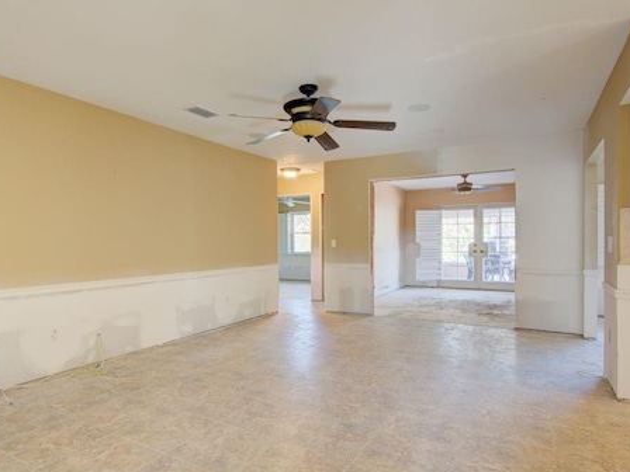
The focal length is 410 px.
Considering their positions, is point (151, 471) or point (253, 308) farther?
point (253, 308)

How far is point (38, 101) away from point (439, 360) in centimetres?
459

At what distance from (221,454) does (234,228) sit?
4046mm

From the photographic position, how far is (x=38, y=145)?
350 centimetres

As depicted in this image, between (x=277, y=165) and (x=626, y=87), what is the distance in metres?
5.03

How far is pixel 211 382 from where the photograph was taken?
3521mm

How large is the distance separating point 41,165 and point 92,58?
3.82 ft

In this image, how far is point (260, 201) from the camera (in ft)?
22.0

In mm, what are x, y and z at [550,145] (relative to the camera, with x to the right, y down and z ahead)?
(3069, -1189, 5792)

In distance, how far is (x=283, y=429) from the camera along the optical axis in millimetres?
2690

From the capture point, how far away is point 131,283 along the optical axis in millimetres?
4370

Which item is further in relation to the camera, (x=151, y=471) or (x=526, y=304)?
(x=526, y=304)

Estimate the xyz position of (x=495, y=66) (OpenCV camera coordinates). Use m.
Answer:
(1.43, -1.35, 3.49)

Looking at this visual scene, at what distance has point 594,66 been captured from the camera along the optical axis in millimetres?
3572

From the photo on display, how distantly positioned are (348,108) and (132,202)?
2542 millimetres

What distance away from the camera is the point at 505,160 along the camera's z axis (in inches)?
239

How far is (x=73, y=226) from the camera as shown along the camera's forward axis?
380 cm

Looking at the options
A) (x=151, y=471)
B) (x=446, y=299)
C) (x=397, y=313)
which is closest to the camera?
(x=151, y=471)

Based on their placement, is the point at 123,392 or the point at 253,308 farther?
the point at 253,308

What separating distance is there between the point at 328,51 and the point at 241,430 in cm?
274

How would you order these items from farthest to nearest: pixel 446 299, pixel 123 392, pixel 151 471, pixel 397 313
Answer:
pixel 446 299 → pixel 397 313 → pixel 123 392 → pixel 151 471

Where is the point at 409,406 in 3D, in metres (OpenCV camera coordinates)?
(0.69, 1.28, 3.14)

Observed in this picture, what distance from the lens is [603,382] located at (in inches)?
150
